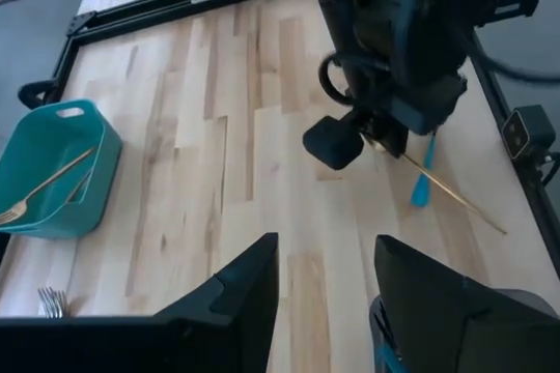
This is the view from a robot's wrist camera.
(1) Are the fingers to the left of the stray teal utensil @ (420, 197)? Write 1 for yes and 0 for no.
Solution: 1
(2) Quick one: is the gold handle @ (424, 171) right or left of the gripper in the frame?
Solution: Right
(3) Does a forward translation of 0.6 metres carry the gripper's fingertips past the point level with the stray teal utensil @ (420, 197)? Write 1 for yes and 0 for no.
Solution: 1
